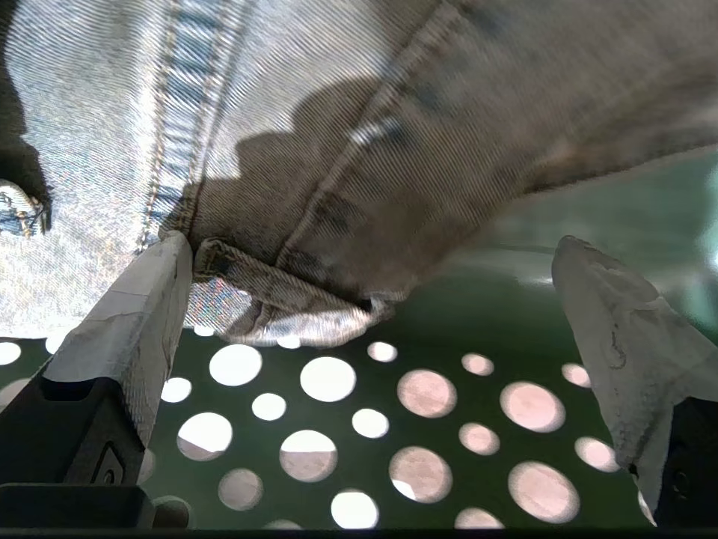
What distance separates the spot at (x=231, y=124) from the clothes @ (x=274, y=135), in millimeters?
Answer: 10
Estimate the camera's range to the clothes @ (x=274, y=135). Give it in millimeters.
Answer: 119
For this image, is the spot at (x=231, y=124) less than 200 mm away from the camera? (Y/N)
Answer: Y
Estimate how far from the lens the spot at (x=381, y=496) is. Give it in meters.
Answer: 0.146
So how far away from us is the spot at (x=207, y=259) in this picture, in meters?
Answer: 0.135
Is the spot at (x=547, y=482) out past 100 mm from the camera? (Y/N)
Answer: Y
